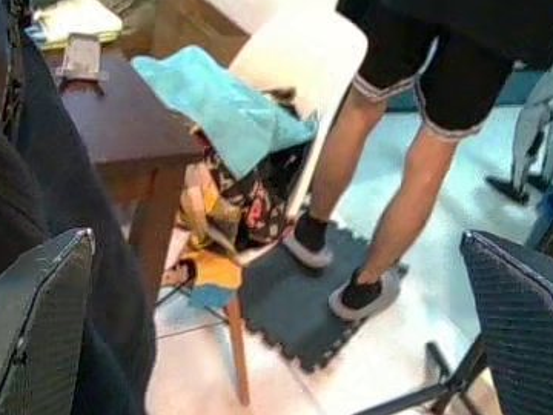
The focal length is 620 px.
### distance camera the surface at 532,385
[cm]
9.3

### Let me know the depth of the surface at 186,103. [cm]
94.7

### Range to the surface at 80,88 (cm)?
81.9

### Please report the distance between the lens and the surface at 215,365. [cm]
128.4

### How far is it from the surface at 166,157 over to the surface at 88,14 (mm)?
345

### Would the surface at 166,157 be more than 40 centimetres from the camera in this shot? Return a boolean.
true

